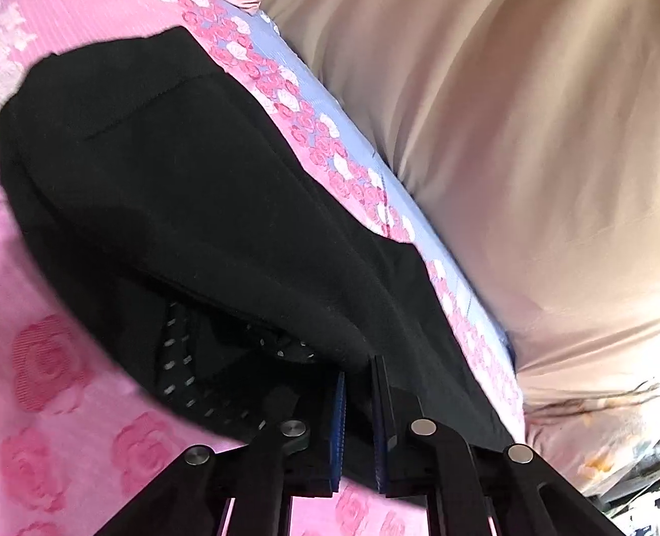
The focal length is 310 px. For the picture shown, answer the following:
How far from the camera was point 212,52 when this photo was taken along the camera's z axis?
0.239 meters

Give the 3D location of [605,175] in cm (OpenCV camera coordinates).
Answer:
(40.2, -14.9, 31.2)

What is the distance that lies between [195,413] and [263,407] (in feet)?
0.109

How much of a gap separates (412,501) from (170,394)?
0.225 metres

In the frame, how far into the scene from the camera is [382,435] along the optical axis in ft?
0.244

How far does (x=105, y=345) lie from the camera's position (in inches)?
3.98

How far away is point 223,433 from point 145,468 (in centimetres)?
4.2

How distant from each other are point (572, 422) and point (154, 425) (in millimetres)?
1052

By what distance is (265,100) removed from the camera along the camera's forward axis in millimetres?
285

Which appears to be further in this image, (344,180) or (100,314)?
(344,180)

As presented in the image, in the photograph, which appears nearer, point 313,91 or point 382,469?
point 382,469

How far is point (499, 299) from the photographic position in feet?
1.993

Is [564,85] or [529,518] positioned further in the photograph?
[564,85]

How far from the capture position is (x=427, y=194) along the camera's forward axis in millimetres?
513

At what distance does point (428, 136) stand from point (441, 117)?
4.0 centimetres

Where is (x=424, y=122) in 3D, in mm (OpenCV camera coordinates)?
(138, -224, 424)

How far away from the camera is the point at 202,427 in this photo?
11.8cm

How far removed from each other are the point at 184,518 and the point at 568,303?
0.707 meters

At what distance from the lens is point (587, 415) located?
626 millimetres

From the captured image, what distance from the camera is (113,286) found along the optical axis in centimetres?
10.5

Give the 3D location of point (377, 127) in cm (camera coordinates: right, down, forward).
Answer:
(7.3, -22.8, 46.5)

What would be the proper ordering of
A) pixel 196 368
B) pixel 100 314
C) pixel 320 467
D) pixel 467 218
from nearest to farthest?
1. pixel 320 467
2. pixel 100 314
3. pixel 196 368
4. pixel 467 218

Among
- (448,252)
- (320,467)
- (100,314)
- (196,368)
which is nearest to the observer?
(320,467)
